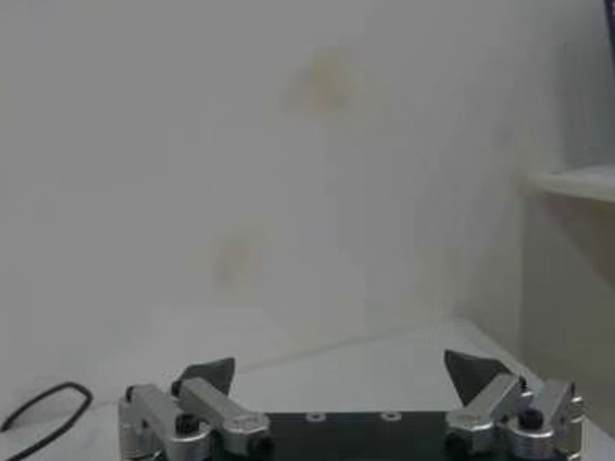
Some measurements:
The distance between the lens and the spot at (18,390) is 62.3 centimetres.
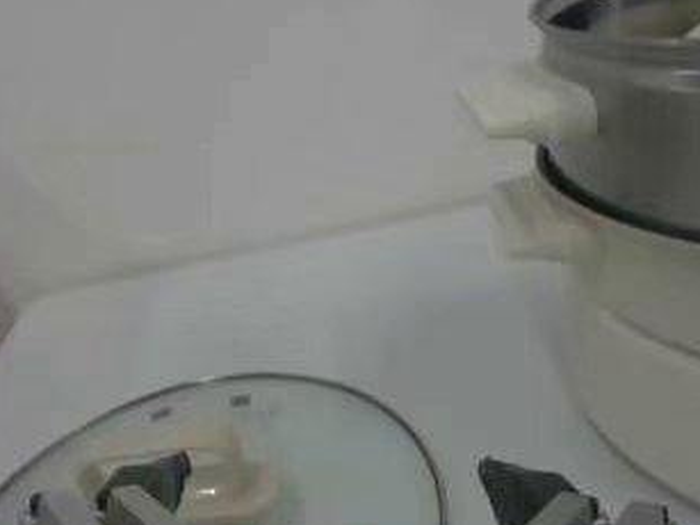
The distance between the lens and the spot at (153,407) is 50.3 centimetres.
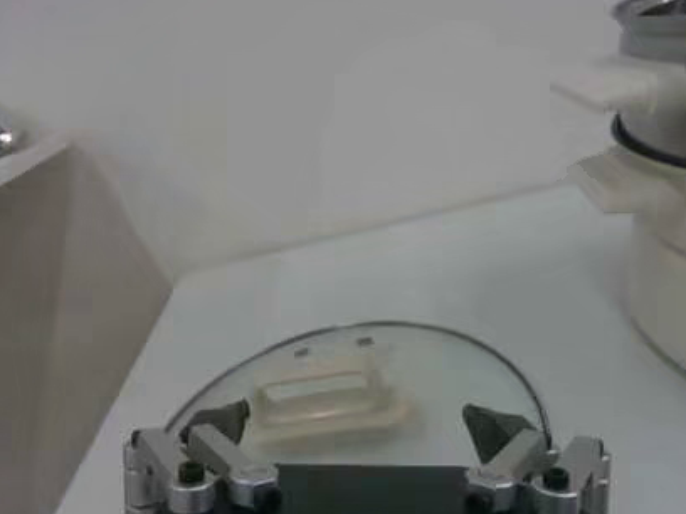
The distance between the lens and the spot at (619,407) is 34.9 centimetres.
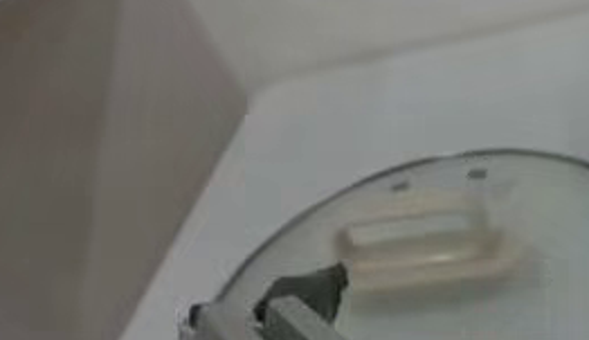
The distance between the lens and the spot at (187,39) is 79.2 centimetres.
